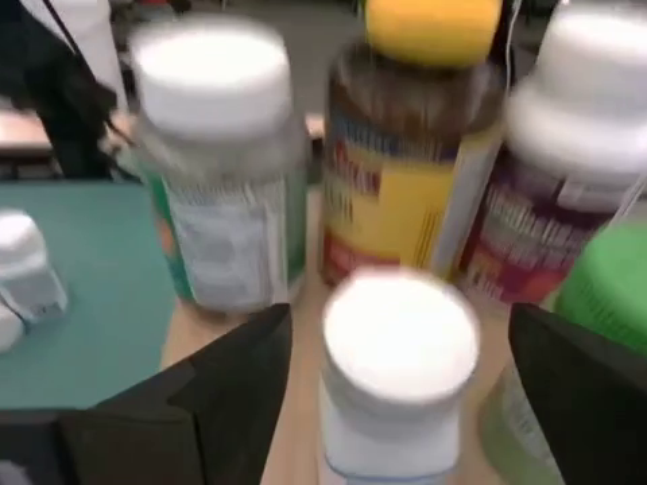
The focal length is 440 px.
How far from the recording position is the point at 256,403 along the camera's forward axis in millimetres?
81

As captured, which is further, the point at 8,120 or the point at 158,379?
the point at 8,120

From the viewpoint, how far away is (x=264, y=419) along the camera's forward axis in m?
0.09

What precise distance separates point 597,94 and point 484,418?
4.84 inches

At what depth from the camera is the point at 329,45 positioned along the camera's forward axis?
9.690ft

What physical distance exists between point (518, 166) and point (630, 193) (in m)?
0.04

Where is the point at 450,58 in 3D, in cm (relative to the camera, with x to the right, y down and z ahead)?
(4.3, -6.2, 14.3)

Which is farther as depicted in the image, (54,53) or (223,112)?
(54,53)

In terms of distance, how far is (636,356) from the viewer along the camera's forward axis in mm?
70

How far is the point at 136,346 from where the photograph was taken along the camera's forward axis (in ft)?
1.20

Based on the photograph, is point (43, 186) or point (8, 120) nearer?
point (43, 186)

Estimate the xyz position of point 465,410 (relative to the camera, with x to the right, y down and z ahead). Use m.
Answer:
(0.060, 0.070, 0.178)

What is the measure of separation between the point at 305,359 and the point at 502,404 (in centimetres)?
8.5

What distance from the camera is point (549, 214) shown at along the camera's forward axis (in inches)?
6.43

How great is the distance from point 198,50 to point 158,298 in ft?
0.96

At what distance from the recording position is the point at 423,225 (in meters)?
0.17

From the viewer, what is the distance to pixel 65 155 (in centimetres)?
49.1
